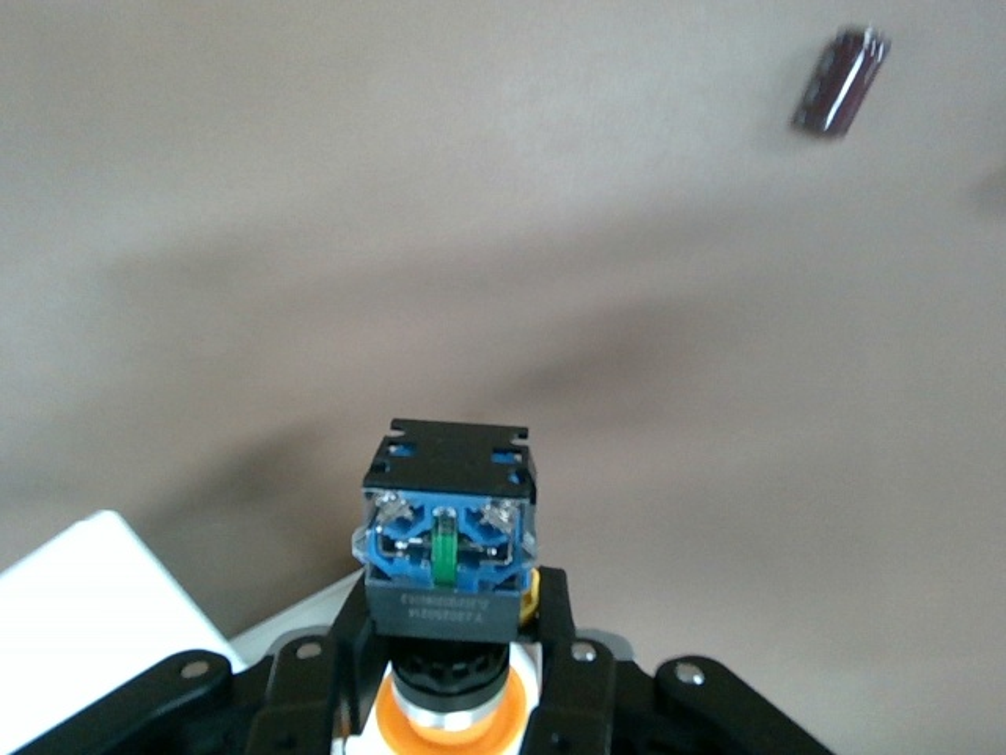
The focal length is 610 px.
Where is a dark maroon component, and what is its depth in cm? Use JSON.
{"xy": [851, 62], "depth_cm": 33.4}
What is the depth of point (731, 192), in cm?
39.1
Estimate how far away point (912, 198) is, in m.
0.376
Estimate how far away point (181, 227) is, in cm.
46.0
